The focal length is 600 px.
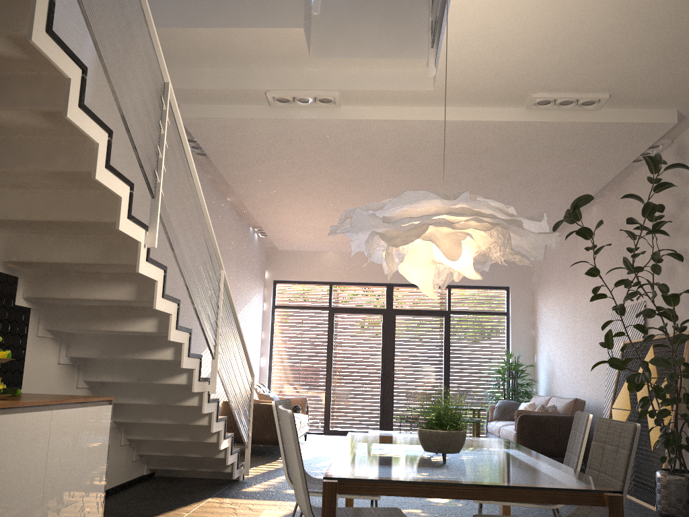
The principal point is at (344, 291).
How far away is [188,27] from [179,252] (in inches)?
80.3

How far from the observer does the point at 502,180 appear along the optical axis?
700 centimetres

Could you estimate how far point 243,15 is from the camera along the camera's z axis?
4690mm

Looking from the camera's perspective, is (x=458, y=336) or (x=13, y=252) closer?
(x=13, y=252)

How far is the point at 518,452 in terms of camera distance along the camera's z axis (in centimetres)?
302

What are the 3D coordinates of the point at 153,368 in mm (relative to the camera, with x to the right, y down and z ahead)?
(-1431, 579, 4468)

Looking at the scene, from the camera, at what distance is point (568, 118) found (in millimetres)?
5383

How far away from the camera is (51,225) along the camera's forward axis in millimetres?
3235

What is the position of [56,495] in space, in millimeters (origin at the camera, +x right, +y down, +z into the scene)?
(-1474, 1042, 3046)

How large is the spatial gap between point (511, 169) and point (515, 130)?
3.42 feet

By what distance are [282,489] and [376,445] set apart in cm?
289

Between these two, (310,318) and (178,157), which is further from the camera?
(310,318)

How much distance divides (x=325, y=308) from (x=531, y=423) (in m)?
4.96

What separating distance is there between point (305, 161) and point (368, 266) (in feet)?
16.5

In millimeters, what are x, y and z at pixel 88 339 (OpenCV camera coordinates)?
(-1816, 343, 4227)

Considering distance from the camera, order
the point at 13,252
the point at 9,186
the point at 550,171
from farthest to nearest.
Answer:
the point at 550,171 > the point at 13,252 > the point at 9,186

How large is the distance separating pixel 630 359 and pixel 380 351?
6.30 m

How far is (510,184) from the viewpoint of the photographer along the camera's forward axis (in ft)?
23.3

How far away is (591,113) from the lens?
17.6ft

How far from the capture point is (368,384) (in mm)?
11339

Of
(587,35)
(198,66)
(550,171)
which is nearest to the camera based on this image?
(587,35)

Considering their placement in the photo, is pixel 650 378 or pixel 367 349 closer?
pixel 650 378

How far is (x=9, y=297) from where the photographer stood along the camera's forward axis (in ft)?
11.7
